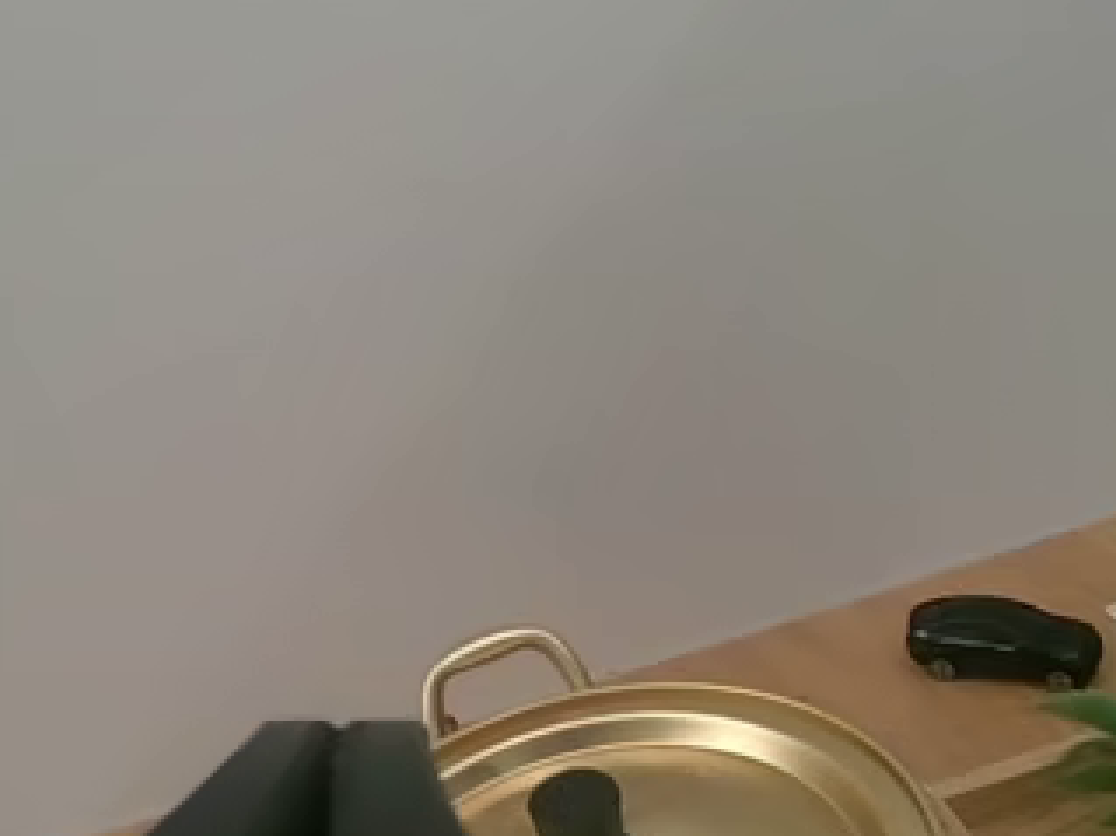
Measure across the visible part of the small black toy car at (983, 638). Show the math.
Physical size ≈ 6.6 cm
Endpoints: (907, 633), (1099, 647)
Size in the image = √((1099 - 907)² + (647 - 633)²) = 193 px
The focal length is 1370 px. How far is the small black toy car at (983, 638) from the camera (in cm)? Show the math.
Depth = focal length × physical size / size in the image = 1370 × 6.6 / 193 = 46.8 cm
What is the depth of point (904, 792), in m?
0.346
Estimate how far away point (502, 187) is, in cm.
48.3
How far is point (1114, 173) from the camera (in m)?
0.526
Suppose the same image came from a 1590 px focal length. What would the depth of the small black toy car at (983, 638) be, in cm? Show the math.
Depth = focal length × physical size / size in the image = 1590 × 6.6 / 193 = 54.4 cm
